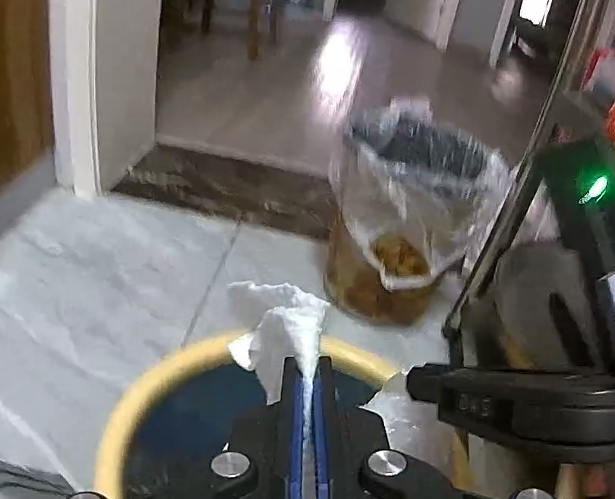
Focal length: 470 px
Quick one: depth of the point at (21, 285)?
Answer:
~69.1 centimeters
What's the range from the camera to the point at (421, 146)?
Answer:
~76.8 centimeters
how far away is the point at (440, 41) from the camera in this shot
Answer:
~313.1 centimeters
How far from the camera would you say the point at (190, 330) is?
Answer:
~69.9 centimeters
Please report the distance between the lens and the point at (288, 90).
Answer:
~165.2 centimeters
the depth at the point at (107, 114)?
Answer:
~86.9 centimeters
